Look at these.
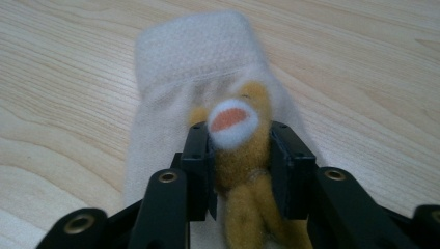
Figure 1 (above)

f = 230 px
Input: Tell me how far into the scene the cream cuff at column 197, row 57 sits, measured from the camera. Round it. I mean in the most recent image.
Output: 13 cm
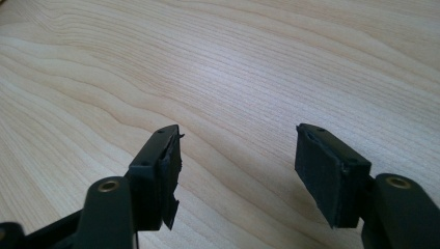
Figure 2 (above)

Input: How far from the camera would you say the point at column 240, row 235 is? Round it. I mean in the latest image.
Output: 12 cm
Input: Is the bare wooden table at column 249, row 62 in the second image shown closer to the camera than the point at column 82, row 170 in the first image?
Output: nope
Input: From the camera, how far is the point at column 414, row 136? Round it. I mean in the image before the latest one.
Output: 12 cm
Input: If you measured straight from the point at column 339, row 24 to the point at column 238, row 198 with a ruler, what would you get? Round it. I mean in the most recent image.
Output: 13 cm
